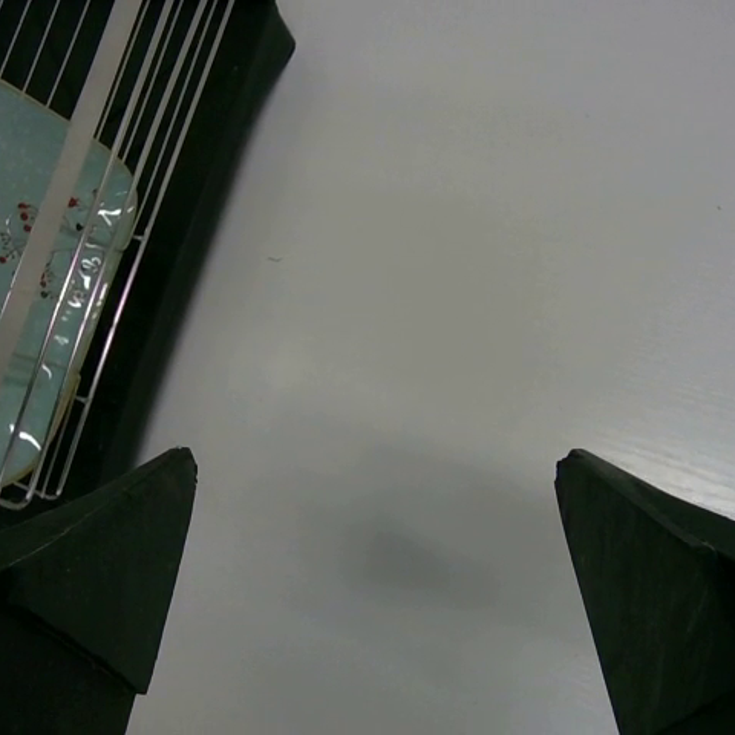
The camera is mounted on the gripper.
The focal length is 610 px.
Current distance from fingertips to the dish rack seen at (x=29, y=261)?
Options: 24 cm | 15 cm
24 cm
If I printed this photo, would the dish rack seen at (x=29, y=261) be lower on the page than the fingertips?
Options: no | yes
no
